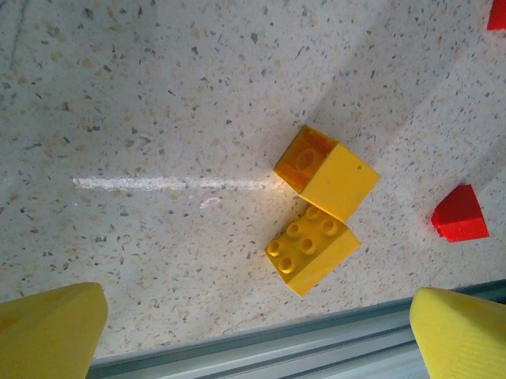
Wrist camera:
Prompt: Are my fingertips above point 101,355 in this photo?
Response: Yes.

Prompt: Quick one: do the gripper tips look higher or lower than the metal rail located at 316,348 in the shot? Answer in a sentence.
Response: In the shot, the gripper tips appear higher than the metal rail located at 316,348.

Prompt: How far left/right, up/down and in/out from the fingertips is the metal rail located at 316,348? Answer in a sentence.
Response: Relative to the gripper's fingertips, the metal rail located at 316,348 is positioned 0.054 m right, 0.182 m down and 0.115 m forward.

